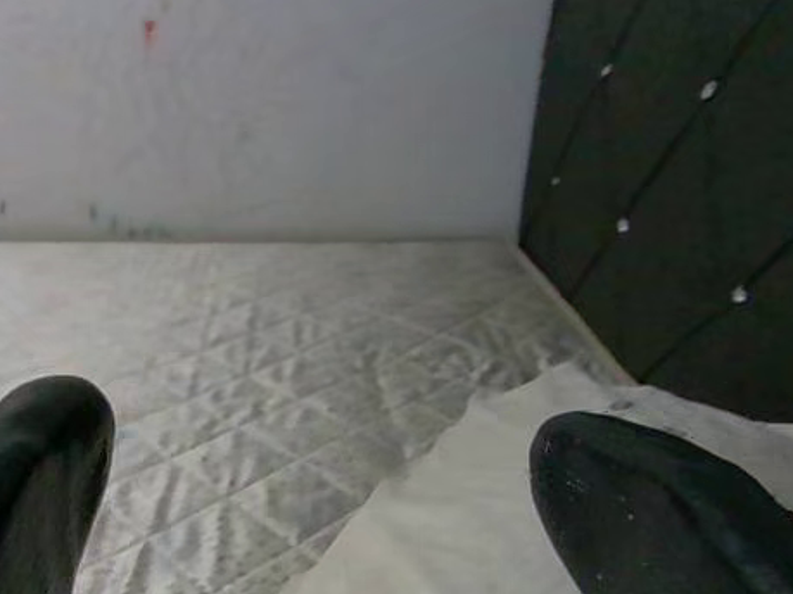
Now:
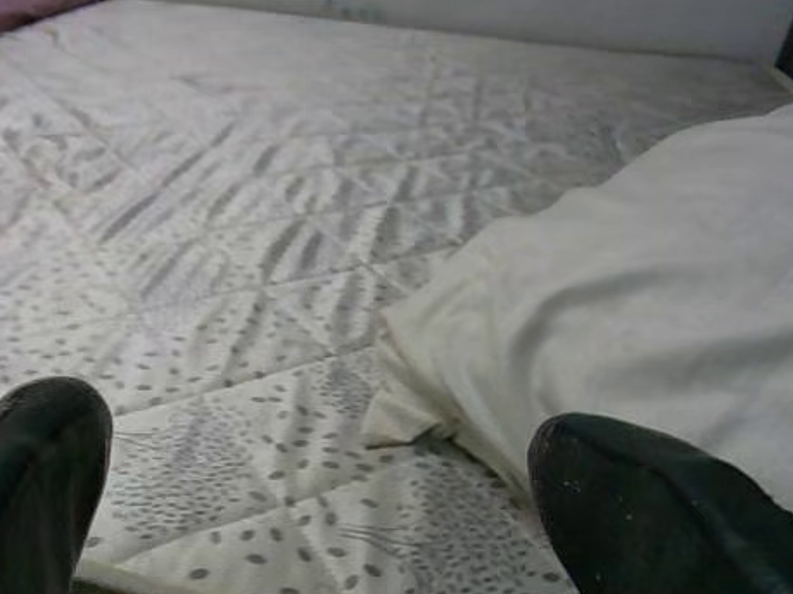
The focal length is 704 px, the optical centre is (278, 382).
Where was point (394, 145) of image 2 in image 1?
[160, 436]
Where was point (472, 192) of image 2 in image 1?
[231, 496]
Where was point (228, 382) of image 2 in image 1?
out of view
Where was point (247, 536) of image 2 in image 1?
out of view
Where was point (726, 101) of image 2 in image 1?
[478, 296]
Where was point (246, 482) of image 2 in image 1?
out of view
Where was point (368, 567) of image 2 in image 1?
out of view
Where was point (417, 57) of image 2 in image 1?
[197, 286]
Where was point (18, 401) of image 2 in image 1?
on the gripper
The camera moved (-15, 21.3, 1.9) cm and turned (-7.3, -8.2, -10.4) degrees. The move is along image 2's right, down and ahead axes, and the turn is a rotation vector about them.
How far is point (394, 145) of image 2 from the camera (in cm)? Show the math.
Match in image 1: (160, 436)
Lens distortion: small
Without the rotation = (160, 436) rotated by (7.3, 8.2, 10.4) degrees = (262, 334)
Shift in y = 334 - 145 = 189 px
Pixels from centre = 334 - 382 = -48 px
Depth = (focal length * move down - pixels from centre * move ahead) / shift = (704 * 21.3 - (-48) * 1.9) / 189 = (14995.2 - (-91.2)) / 189 = 15086.4 / 189 = 79.8 cm
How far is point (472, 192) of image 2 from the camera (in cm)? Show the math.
Match in image 1: (231, 496)
Lens distortion: small
Without the rotation = (231, 496) rotated by (7.3, 8.2, 10.4) degrees = (320, 404)
Shift in y = 404 - 192 = 212 px
Pixels from centre = 404 - 382 = 22 px
Depth = (focal length * move down - pixels from centre * move ahead) / shift = (704 * 21.3 - 22 * 1.9) / 212 = (14995.2 - 41.8) / 212 = 14953.4 / 212 = 70.5 cm
